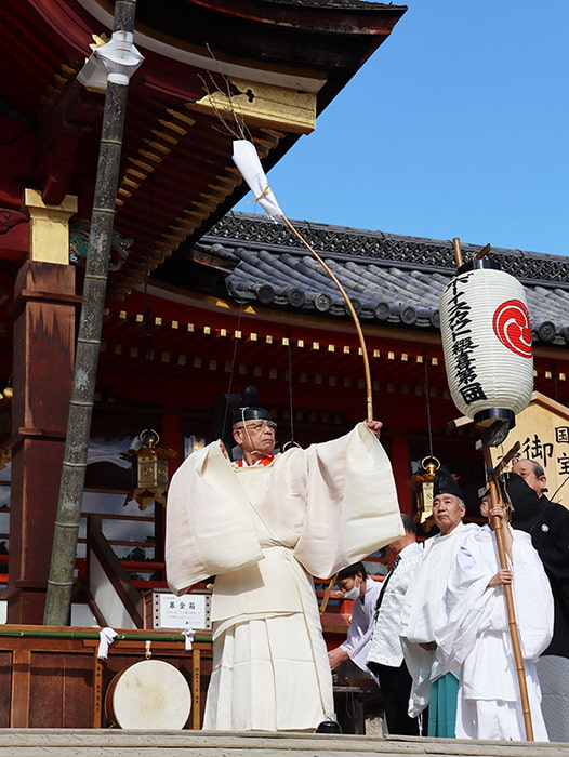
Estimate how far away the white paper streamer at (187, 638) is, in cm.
709.0
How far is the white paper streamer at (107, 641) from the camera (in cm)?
680.9
